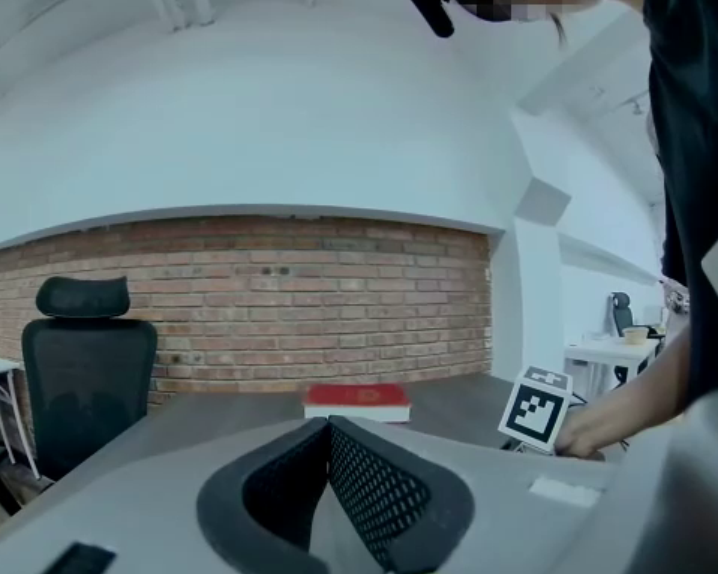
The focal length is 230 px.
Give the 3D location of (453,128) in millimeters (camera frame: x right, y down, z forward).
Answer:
(522, -854, 1067)

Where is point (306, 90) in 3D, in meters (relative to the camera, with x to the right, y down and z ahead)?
(-0.219, -0.931, 0.869)

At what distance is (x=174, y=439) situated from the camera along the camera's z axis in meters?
0.346

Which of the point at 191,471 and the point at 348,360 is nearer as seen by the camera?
the point at 191,471

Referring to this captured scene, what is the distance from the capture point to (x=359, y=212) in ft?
2.978

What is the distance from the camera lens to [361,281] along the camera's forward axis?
3.257 ft

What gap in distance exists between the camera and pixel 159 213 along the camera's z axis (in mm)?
691

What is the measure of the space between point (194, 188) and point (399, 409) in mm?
1027

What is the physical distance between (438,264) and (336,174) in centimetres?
63.8

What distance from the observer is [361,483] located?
0.071m

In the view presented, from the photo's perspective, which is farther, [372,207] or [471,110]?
[471,110]

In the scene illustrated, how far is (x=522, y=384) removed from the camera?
213 mm

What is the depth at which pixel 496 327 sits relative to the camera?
115.2 cm

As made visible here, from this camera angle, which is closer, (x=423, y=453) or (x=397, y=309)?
(x=423, y=453)

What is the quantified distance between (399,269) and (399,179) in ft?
1.302

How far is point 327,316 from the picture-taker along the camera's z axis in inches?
36.76

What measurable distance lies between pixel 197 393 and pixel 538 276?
1.630 metres

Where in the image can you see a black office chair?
(83, 364)
